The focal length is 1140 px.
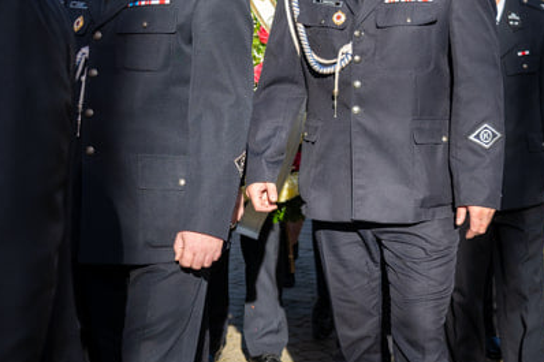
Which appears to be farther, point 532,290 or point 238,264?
point 238,264

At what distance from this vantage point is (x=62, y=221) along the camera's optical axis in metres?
2.32

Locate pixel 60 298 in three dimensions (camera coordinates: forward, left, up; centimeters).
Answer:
(251, 47, -26)

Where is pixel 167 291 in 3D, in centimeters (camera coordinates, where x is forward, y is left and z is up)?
(400, 37, -39)

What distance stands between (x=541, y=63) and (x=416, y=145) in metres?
1.84

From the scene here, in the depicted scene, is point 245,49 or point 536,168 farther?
point 536,168

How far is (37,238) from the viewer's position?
2.23 metres

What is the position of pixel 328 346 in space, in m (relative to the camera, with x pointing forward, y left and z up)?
(7.07, -0.35, -1.01)

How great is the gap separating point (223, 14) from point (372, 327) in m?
1.46

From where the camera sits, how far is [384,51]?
14.6 ft

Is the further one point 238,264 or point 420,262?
point 238,264

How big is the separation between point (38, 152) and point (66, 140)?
110 millimetres

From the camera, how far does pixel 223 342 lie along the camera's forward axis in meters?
6.40

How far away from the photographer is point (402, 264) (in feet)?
14.7

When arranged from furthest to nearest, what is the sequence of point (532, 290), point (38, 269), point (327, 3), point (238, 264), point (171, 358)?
point (238, 264), point (532, 290), point (327, 3), point (171, 358), point (38, 269)

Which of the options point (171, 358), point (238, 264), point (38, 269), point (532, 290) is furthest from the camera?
point (238, 264)

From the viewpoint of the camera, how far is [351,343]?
4.71 meters

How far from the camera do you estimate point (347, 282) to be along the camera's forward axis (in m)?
4.64

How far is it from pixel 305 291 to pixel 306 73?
410 centimetres

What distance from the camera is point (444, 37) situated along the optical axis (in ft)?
14.7

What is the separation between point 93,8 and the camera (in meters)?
4.24

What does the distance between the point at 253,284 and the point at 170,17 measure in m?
2.89

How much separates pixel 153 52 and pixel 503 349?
2.82m
